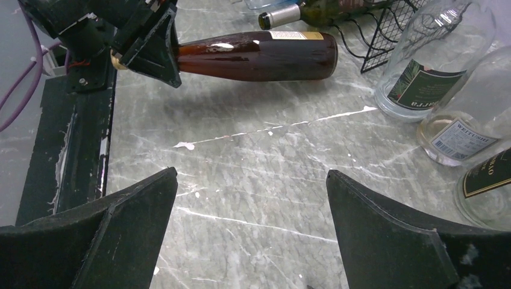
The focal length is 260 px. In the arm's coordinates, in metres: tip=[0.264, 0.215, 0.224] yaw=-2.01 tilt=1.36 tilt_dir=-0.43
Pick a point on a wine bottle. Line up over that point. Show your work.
Wine bottle: at (318, 12)
Spot straight below the gripper: (264, 236)
Offset right in the image: about 0.099 m
Offset up in the image: about 0.358 m
Image right, in the arm's axes = (cos(yaw), sin(yaw)) = (cos(-2.01), sin(-2.01)) = (-0.425, -0.905)
Image up, in the arm's axes = (-sin(yaw), cos(yaw)) = (0.905, -0.425)
Move = offset right * image right + offset up * image up = 0.099 * (-0.425, -0.905) + 0.358 * (0.905, -0.425) = (0.282, -0.242) m
Target = tip + move = (0.264, 0.215) + (0.282, -0.242) = (0.546, -0.027) m
Length of the move = sqrt(0.282^2 + (-0.242)^2) = 0.372 m
Lined up already (within 0.02 m)? 0.372 >= 0.02, so no
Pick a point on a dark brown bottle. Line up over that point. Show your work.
Dark brown bottle: at (258, 55)
Spot straight below the gripper: (264, 236)
Offset right in the image: about -0.003 m
Offset up in the image: about 0.230 m
Image right, in the arm's axes = (cos(yaw), sin(yaw)) = (cos(-2.01), sin(-2.01)) = (-0.425, -0.905)
Image up, in the arm's axes = (-sin(yaw), cos(yaw)) = (0.905, -0.425)
Move = offset right * image right + offset up * image up = -0.003 * (-0.425, -0.905) + 0.230 * (0.905, -0.425) = (0.209, -0.095) m
Target = tip + move = (0.264, 0.215) + (0.209, -0.095) = (0.473, 0.120) m
Length of the move = sqrt(0.209^2 + (-0.095)^2) = 0.230 m
Lined up already (within 0.02 m)? 0.230 >= 0.02, so no
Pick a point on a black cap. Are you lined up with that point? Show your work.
Black cap: at (265, 20)
Spot straight below the gripper: (264, 236)
Offset right in the image: about 0.007 m
Offset up in the image: about 0.333 m
Image right, in the arm's axes = (cos(yaw), sin(yaw)) = (cos(-2.01), sin(-2.01)) = (-0.425, -0.905)
Image up, in the arm's axes = (-sin(yaw), cos(yaw)) = (0.905, -0.425)
Move = offset right * image right + offset up * image up = 0.007 * (-0.425, -0.905) + 0.333 * (0.905, -0.425) = (0.298, -0.148) m
Target = tip + move = (0.264, 0.215) + (0.298, -0.148) = (0.562, 0.067) m
Length of the move = sqrt(0.298^2 + (-0.148)^2) = 0.333 m
Lined up (within 0.02 m)? 0.333 >= 0.02, so no
